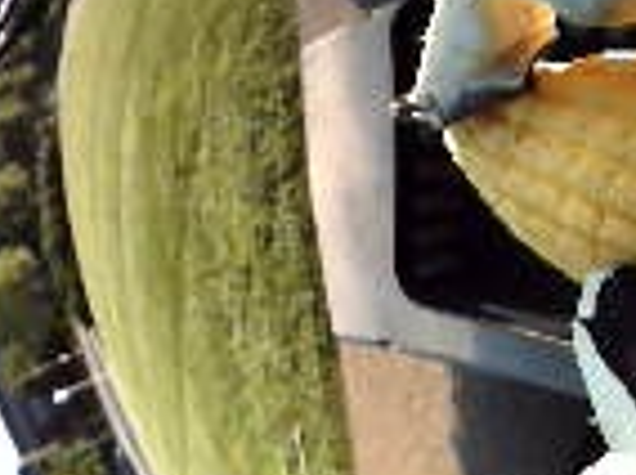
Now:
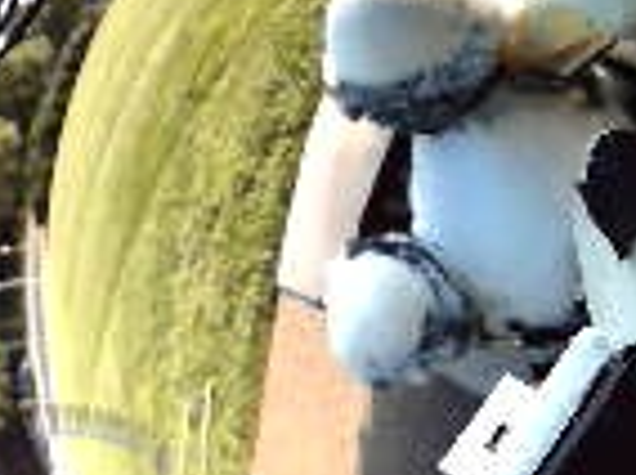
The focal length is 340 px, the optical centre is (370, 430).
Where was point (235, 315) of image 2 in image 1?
[300, 360]
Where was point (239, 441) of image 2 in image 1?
[338, 473]
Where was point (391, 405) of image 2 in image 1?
[477, 405]
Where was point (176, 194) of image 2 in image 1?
[205, 266]
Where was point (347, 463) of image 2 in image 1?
[448, 469]
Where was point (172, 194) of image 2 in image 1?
[201, 267]
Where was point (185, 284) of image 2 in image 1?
[244, 344]
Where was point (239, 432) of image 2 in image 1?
[336, 464]
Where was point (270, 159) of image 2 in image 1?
[279, 205]
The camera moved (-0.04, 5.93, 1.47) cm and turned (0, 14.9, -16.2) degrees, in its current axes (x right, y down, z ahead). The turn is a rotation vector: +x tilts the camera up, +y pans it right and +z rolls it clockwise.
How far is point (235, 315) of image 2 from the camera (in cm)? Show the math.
Same point in image 1: (300, 360)
Lens distortion: too large to triangulate
Depth ≈ 160.7 cm
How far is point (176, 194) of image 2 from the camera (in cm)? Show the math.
Same point in image 1: (205, 266)
Lens distortion: too large to triangulate
Depth ≈ 172.3 cm
